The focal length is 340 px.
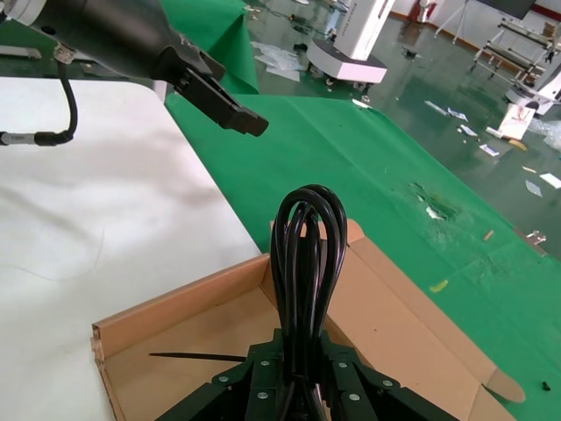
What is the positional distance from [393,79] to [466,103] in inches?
38.79

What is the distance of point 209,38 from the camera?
39.90 inches

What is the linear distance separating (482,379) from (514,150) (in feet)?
12.99

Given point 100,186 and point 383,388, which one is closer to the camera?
point 383,388

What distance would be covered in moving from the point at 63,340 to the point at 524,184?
3.67 m

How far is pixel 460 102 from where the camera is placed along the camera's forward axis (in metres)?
4.07

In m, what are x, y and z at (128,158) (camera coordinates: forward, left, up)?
(0.475, 0.214, 0.076)

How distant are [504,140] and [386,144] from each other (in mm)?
3645

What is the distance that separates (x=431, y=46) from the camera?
5668 mm

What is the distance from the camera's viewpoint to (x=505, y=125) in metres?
3.65

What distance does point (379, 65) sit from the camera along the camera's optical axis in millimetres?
3290

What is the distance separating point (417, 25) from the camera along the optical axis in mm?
6447

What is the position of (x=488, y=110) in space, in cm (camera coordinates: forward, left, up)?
(416.6, -252.7, 124.7)

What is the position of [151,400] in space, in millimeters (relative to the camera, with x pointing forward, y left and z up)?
(269, 104, -148)

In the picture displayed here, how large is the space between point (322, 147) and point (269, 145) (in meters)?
0.12

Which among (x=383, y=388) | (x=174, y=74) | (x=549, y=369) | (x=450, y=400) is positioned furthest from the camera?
(x=549, y=369)

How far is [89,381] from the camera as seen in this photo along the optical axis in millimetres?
267

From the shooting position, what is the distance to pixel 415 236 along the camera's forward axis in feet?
1.89

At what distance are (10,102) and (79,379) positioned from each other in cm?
41.7

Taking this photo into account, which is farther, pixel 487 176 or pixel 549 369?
pixel 487 176

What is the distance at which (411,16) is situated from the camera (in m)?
6.44

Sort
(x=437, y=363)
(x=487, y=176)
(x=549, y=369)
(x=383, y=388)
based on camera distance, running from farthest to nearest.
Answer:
(x=487, y=176)
(x=549, y=369)
(x=437, y=363)
(x=383, y=388)

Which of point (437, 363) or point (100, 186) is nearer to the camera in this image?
point (437, 363)
